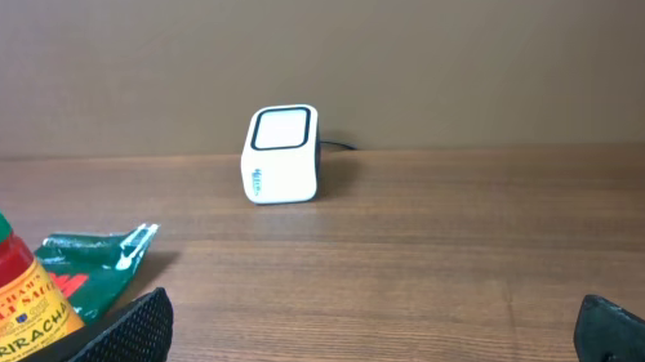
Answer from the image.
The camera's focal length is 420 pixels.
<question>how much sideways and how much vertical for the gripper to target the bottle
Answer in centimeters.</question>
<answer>left: 19.3cm, down: 10.0cm</answer>
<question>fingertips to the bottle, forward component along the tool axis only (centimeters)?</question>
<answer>approximately 9.7cm</answer>
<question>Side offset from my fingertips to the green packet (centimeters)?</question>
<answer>left: 27.6cm</answer>
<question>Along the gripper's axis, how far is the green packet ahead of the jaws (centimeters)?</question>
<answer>approximately 24.9cm</answer>
